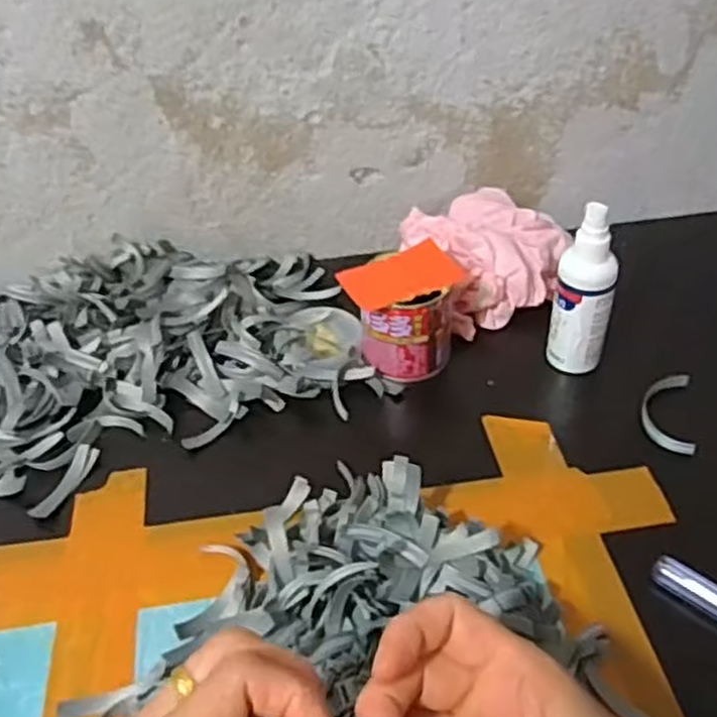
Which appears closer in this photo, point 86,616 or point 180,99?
point 86,616

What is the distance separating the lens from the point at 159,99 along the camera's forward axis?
0.56 m

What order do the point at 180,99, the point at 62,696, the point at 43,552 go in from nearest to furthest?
the point at 62,696 → the point at 43,552 → the point at 180,99

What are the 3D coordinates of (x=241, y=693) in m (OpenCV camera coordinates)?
(-0.038, 0.110, 0.259)

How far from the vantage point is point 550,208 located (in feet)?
2.18

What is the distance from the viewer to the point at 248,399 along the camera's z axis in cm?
53.1

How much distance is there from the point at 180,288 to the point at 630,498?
1.163ft

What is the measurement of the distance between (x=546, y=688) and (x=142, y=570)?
0.26 meters

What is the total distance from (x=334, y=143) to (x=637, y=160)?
26.9cm

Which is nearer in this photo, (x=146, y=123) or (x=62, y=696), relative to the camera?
(x=62, y=696)

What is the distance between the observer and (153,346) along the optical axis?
54.6cm

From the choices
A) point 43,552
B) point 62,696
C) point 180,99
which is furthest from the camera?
point 180,99

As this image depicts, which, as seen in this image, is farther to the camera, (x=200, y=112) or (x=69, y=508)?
(x=200, y=112)

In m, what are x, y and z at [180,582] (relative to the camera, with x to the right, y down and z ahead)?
(-0.100, 0.125, 0.442)

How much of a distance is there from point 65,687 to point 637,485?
33.8cm

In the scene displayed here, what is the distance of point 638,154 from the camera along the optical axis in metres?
0.64

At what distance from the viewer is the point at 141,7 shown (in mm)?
515

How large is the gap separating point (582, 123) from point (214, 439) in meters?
0.39

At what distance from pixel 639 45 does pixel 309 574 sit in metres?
0.47

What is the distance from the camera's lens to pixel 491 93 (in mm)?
588

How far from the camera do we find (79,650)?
1.351 ft

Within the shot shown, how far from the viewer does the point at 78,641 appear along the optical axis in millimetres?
415

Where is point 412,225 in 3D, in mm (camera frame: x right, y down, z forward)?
(44, -107, 601)
